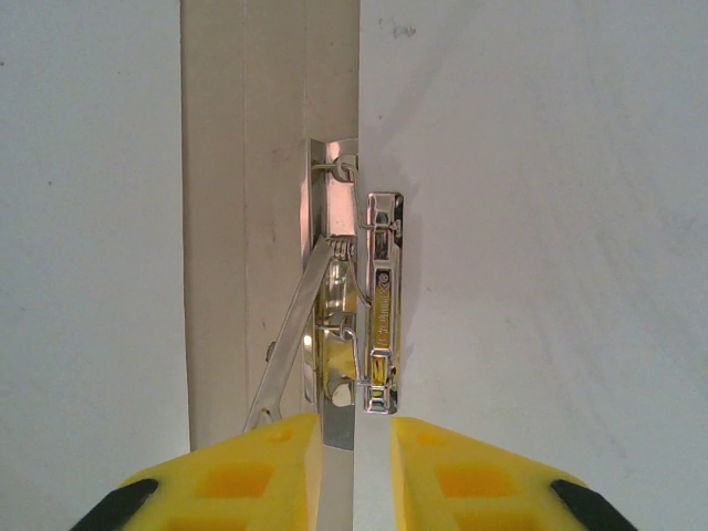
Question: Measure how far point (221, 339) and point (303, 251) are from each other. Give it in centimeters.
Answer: Approximately 4cm.

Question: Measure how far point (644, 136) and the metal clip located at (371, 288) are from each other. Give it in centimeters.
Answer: Approximately 10cm.

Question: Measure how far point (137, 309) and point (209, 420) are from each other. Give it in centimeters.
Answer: Approximately 4cm.

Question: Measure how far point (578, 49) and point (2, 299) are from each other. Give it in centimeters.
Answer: Approximately 20cm.

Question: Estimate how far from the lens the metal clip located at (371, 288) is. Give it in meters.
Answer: Approximately 0.13m.

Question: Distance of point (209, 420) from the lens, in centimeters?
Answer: Approximately 15cm.

